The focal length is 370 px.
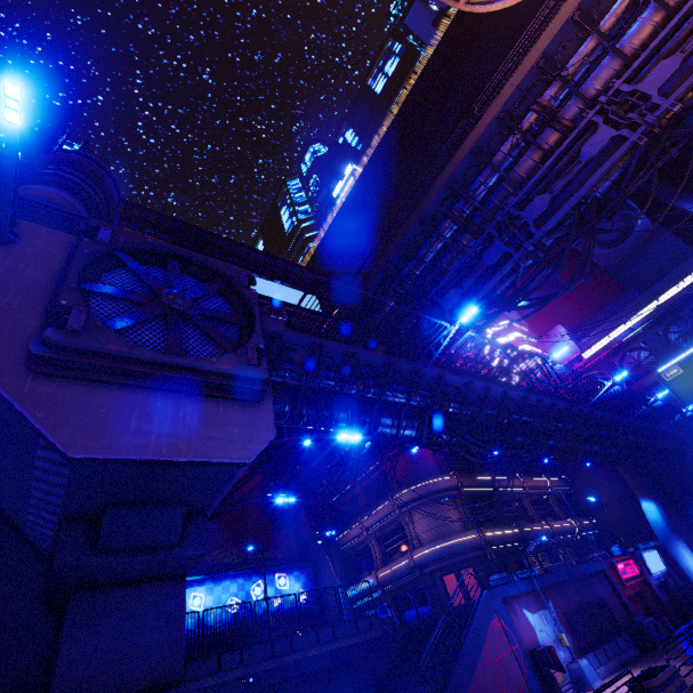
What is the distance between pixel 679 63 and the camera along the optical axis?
461 inches

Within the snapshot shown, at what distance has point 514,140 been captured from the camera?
1534cm

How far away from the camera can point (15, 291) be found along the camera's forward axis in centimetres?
745

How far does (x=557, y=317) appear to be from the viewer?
57821 millimetres

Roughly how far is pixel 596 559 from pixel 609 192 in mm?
25414

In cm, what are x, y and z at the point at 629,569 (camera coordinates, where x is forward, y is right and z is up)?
(2597, 2030, -1602)

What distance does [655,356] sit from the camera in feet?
136

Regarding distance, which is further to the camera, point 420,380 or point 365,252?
point 365,252

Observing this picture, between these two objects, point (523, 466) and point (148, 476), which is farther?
point (523, 466)

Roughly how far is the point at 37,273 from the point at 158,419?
4365 millimetres

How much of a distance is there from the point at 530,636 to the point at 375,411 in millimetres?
14429

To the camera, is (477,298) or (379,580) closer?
(477,298)

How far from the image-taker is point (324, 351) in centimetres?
1323

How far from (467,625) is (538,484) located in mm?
26055

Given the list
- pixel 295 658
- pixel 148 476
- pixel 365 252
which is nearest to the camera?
pixel 148 476

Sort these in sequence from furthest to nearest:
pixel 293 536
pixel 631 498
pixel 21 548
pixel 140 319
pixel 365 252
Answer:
pixel 365 252 > pixel 631 498 > pixel 293 536 > pixel 21 548 > pixel 140 319

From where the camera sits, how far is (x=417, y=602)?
93.1ft

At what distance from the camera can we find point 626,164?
1316 cm

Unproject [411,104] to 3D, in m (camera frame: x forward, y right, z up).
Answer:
(67.49, 11.83, 44.02)

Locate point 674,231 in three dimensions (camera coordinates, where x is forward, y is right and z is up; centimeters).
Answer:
(5305, 4717, 1652)

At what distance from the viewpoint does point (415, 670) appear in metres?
17.6

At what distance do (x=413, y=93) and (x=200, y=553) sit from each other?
262 ft

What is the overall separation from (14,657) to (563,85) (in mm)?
23258
